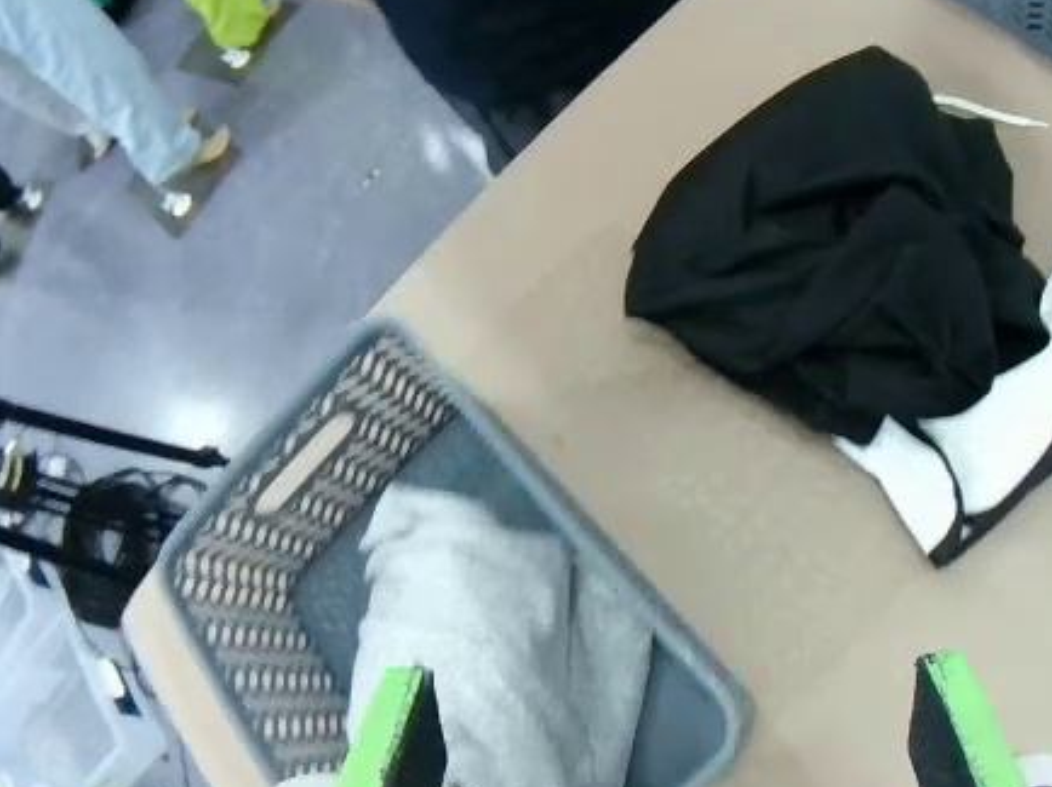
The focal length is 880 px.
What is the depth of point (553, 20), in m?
0.678
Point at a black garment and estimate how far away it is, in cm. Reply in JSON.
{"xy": [832, 255], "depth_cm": 47.0}
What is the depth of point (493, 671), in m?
0.413
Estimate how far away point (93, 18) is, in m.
1.533
